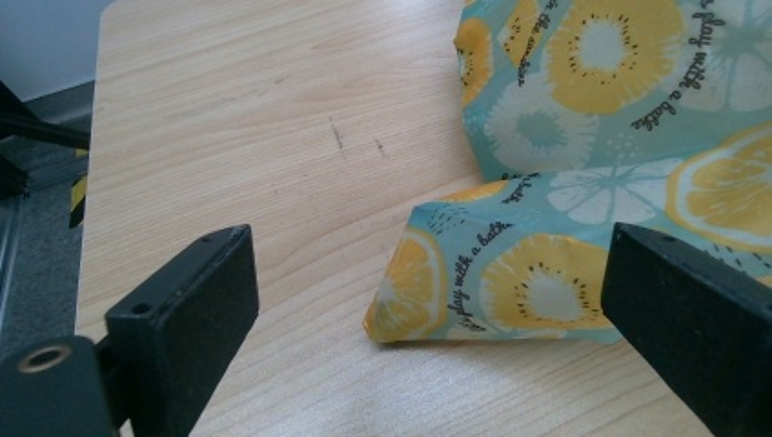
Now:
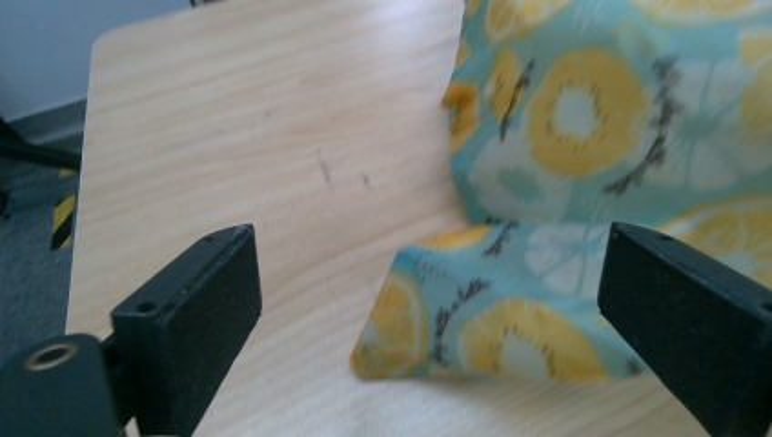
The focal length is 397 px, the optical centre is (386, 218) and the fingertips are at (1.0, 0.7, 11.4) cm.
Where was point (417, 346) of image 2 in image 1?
[437, 301]
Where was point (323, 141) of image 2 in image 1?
[336, 107]
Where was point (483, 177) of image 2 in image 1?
[500, 127]
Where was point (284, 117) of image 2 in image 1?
[296, 84]
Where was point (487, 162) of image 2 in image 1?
[504, 111]
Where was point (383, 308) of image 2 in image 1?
[399, 263]
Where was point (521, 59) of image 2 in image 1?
[539, 1]
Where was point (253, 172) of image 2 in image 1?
[264, 139]
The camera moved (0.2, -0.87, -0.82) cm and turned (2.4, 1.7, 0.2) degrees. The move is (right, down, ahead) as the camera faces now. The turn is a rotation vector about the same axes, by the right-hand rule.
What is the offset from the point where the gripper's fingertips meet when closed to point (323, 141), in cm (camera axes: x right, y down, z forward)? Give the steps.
In image 1: (336, 107)
Lens distortion: small
Without the rotation = (336, 107) rotated by (-2.4, -1.7, -0.2) degrees = (324, 125)
Shift in y = 125 - 141 = -16 px
Pixels from centre = 125 - 218 = -93 px
Depth = (focal length * move down - pixels from centre * move ahead) / shift = (397 * (-0.87) - (-93) * (-0.82)) / (-16) = (-345.39 - 76.26) / (-16) = -421.65 / (-16) = 26.4 cm
Right of the camera = (x - centre x) * depth / focal length = (323 - 386) * 26.4 / 397 = -4.2 cm
Down from the camera = (y - centre y) * depth / focal length = (141 - 218) * 26.4 / 397 = -5.1 cm
From the fingertips = (right, down, depth) - fingertips = (-4.2, -5.1, 26.4) - (1.0, 0.7, 11.4) = (-5.2, -5.8, 15.0) cm
Between the fingers? no
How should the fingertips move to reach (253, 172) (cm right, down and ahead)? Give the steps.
In image 1: (264, 139)
Lens distortion: small
Without the rotation = (264, 139) rotated by (-2.4, -1.7, -0.2) degrees = (252, 156)
Shift in y = 156 - 172 = -16 px
Pixels from centre = 156 - 218 = -62 px
Depth = (focal length * move down - pixels from centre * move ahead) / shift = (397 * (-0.87) - (-62) * (-0.82)) / (-16) = (-345.39 - 50.84) / (-16) = -396.23 / (-16) = 24.8 cm
Right of the camera = (x - centre x) * depth / focal length = (253 - 386) * 24.8 / 397 = -8.3 cm
Down from the camera = (y - centre y) * depth / focal length = (172 - 218) * 24.8 / 397 = -2.9 cm
From the fingertips = (right, down, depth) - fingertips = (-8.3, -2.9, 24.8) - (1.0, 0.7, 11.4) = (-9.3, -3.6, 13.4) cm
Between the fingers? no
